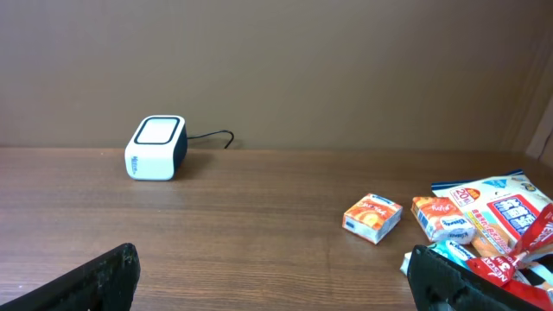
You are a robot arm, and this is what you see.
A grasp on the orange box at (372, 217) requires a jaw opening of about 0.063m.
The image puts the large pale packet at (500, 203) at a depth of 0.375m.
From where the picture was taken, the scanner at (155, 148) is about 0.496m away.
